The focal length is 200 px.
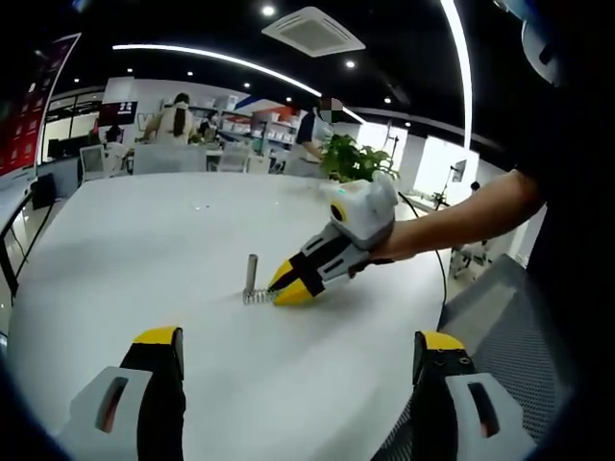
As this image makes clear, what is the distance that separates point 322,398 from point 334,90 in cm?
554.4

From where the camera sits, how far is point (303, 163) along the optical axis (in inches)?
61.70

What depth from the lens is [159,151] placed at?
864mm

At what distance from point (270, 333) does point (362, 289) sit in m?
0.183

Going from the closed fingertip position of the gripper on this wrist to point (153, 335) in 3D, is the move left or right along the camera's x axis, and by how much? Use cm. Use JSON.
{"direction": "left", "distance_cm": 8.5}

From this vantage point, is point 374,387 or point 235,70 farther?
point 235,70

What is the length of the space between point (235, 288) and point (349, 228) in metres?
0.168

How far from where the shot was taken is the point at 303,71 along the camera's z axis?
11.099 ft

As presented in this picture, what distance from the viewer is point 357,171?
0.872 m

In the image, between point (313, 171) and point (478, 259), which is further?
point (478, 259)

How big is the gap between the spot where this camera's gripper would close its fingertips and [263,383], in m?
0.088

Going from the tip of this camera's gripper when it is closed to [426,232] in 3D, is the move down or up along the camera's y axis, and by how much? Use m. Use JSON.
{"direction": "up", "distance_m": 0.065}

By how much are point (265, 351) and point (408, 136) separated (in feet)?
18.807

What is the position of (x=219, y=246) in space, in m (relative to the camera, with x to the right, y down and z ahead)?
(-0.155, 0.015, 0.348)

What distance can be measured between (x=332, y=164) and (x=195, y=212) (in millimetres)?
693

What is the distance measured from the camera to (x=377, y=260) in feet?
0.858

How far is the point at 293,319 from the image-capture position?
234 millimetres

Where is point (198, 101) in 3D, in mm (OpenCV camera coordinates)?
(-2418, -3121, 3386)

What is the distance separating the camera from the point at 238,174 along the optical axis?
1.141 meters

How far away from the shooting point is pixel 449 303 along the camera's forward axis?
0.326 meters

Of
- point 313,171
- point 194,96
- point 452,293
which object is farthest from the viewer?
point 194,96

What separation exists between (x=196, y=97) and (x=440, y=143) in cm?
594.2

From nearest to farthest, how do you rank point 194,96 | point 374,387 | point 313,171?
1. point 374,387
2. point 313,171
3. point 194,96

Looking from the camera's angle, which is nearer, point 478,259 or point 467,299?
point 467,299

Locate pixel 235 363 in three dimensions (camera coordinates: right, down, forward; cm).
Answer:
(-6.5, 11.9, 15.8)

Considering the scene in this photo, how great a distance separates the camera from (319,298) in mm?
283

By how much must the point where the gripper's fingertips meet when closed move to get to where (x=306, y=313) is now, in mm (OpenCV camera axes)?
(-1, 38, 132)
